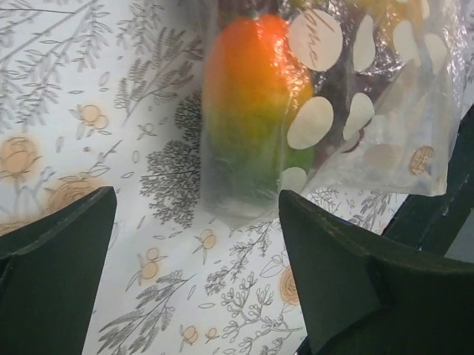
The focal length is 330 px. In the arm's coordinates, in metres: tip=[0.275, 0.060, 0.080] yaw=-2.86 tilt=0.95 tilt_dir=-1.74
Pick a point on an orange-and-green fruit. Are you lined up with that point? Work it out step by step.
Orange-and-green fruit: at (257, 84)
Where the gripper would land if lowered straight down: (141, 180)
Offset right in the picture ≈ 0.027 m
Offset up in the picture ≈ 0.051 m
Picture right, in the arm's axes = (cos(yaw), sin(yaw)) = (cos(-2.86), sin(-2.86)) = (-0.961, -0.278)
Picture up, in the arm's axes = (-sin(yaw), cos(yaw)) = (0.278, -0.961)
Move = offset right * picture right + offset up * picture up = 0.027 * (-0.961, -0.278) + 0.051 * (0.278, -0.961) = (-0.012, -0.057) m
Goal = tip + move = (0.275, 0.060) + (-0.012, -0.057) = (0.263, 0.003) m
Distance to move = sqrt((-0.012)^2 + (-0.057)^2) = 0.058 m
Lined up (within 0.02 m)? 0.058 >= 0.02, so no
